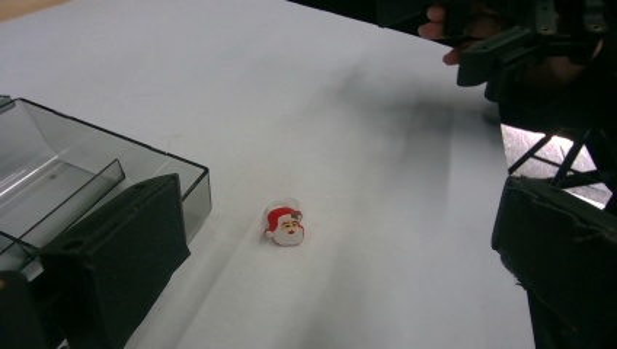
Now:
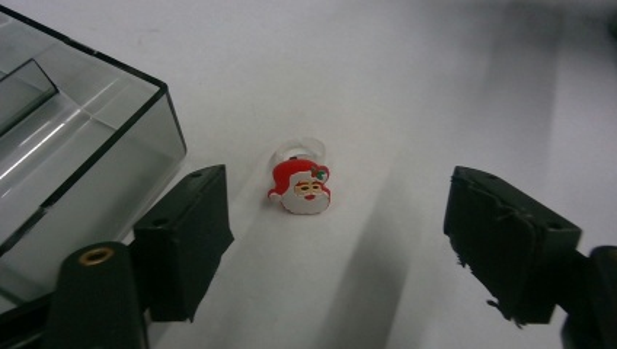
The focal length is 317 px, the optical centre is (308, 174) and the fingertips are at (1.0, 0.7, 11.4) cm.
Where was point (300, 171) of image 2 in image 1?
[284, 214]
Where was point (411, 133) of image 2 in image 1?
[355, 191]
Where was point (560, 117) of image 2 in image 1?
[454, 177]
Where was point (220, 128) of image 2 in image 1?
[228, 196]
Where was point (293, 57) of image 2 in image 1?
[273, 147]
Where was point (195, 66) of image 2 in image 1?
[208, 158]
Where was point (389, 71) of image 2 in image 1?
[338, 152]
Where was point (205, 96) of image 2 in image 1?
[217, 177]
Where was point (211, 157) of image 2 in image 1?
[224, 214]
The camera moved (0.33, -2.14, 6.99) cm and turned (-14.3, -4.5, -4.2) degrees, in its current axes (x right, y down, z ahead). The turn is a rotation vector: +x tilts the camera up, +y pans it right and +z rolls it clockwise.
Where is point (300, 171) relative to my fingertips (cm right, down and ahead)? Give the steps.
In image 1: (284, 214)
Lens distortion: small
Corrected for the turn = (284, 214) rotated by (14.3, 4.5, 4.2) degrees = (309, 134)
Shift in y = 134 - 171 = -37 px
Pixels from centre = 134 - 174 = -40 px
Depth = (focal length * move down - pixels from centre * move ahead) / shift = (317 * (-2.14) - (-40) * 6.99) / (-37) = (-678.38 - (-279.6)) / (-37) = -398.78 / (-37) = 10.8 cm
Right of the camera = (x - centre x) * depth / focal length = (300 - 308) * 10.8 / 317 = -0.3 cm
Down from the camera = (y - centre y) * depth / focal length = (171 - 174) * 10.8 / 317 = -0.1 cm
From the fingertips = (right, down, depth) - fingertips = (-0.3, -0.1, 10.8) - (1.0, 0.7, 11.4) = (-1.3, -0.8, -0.6) cm
Between the fingers? yes
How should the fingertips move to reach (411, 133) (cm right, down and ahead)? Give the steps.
In image 1: (355, 191)
Lens distortion: small
Corrected for the turn = (355, 191) rotated by (14.3, 4.5, 4.2) degrees = (383, 115)
Shift in x = 383 - 411 = -28 px
Pixels from centre = 383 - 308 = 75 px
Depth = (focal length * move right - pixels from centre * move ahead) / shift = (317 * 0.33 - 75 * 6.99) / (-28) = (104.61 - 524.25) / (-28) = -419.64 / (-28) = 15.0 cm
Right of the camera = (x - centre x) * depth / focal length = (411 - 308) * 15.0 / 317 = 4.9 cm
Down from the camera = (y - centre y) * depth / focal length = (133 - 174) * 15.0 / 317 = -1.9 cm
From the fingertips = (right, down, depth) - fingertips = (4.9, -1.9, 15.0) - (1.0, 0.7, 11.4) = (3.9, -2.6, 3.6) cm
Between the fingers? no
